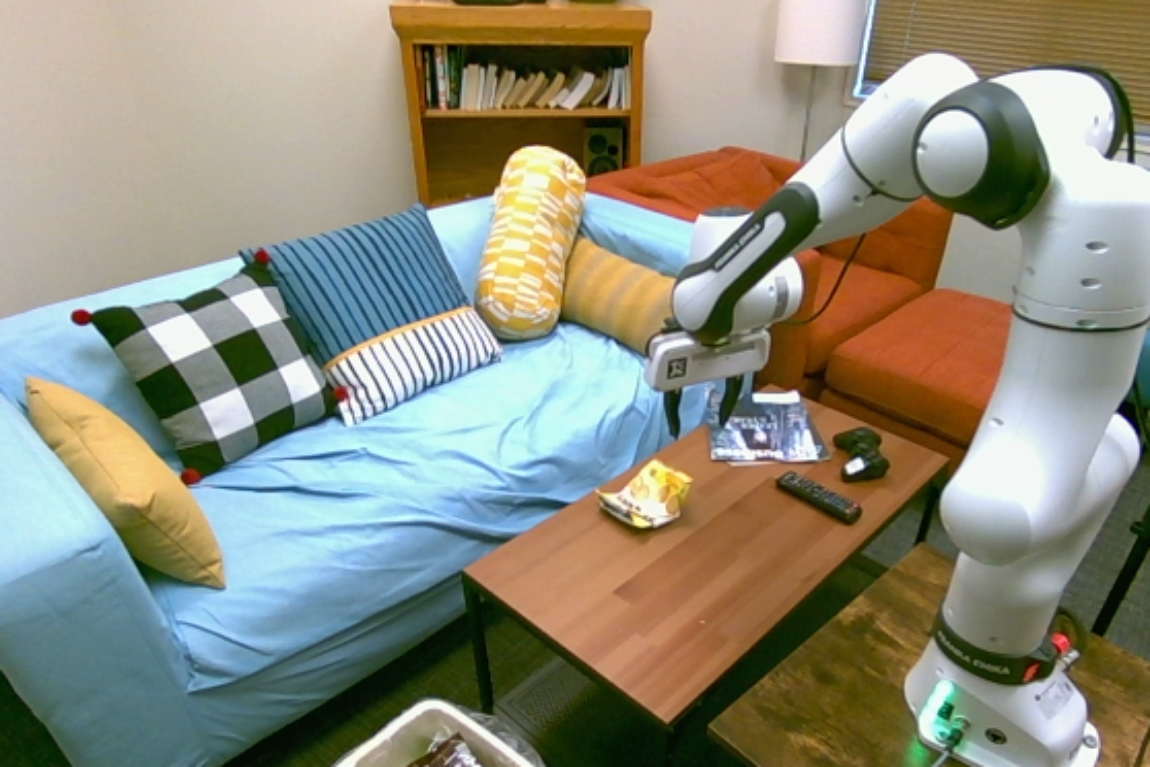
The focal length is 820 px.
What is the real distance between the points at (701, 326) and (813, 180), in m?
0.221
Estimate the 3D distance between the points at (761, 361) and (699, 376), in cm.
11.0
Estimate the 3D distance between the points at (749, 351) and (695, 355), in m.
0.094
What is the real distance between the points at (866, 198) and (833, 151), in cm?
6.0
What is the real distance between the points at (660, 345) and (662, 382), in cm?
5.5
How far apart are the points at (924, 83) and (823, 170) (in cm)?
13.1
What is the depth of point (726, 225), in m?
1.064
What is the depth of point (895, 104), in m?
0.760
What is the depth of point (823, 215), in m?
0.863
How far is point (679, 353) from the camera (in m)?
1.169
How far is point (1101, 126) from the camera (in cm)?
71.3
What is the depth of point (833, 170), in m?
0.842
